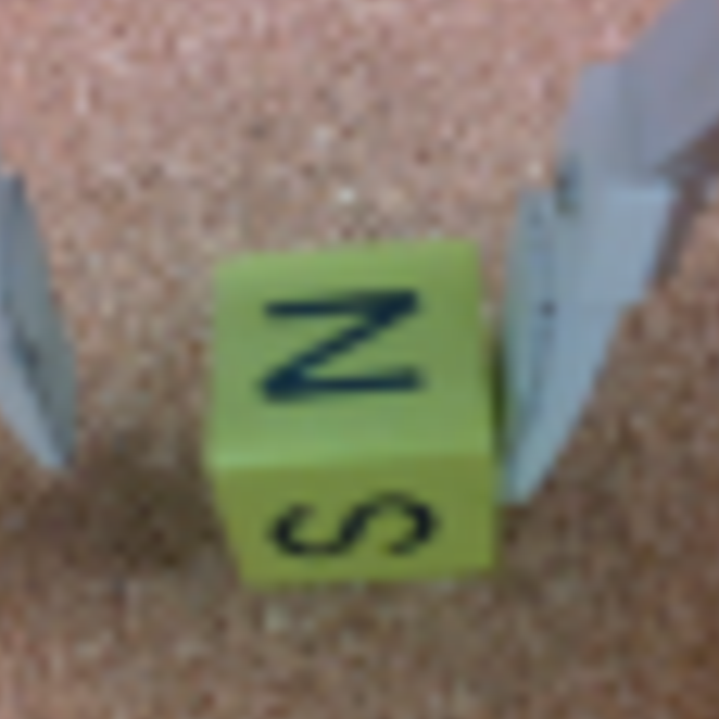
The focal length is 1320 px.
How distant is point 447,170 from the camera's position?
0.731 feet

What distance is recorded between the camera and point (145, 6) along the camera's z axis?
0.259 m

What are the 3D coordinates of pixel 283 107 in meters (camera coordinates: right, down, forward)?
(-0.013, -0.045, 0.237)

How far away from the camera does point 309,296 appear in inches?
6.51

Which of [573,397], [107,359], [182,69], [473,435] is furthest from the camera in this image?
[182,69]

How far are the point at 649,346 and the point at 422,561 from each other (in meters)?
0.051

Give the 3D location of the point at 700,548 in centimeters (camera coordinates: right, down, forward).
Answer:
(4.5, 2.5, 17.6)

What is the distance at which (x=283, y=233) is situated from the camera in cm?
21.8

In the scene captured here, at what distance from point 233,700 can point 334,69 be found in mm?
121

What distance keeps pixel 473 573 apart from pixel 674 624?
0.026 metres

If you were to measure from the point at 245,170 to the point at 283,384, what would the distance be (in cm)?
7.4

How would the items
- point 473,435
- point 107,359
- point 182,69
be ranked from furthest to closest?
point 182,69 → point 107,359 → point 473,435

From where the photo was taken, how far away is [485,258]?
0.689 feet

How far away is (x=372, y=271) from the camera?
164 millimetres

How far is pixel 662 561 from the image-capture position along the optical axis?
17.5 cm

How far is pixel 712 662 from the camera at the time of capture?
16.6cm

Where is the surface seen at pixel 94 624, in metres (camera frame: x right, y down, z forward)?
(-0.036, 0.036, 0.178)

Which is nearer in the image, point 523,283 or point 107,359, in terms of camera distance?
point 523,283

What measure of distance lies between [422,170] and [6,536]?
0.091 meters

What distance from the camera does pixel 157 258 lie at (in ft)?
0.715

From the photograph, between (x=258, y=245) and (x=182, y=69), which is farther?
(x=182, y=69)

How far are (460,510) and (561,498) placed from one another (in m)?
0.026
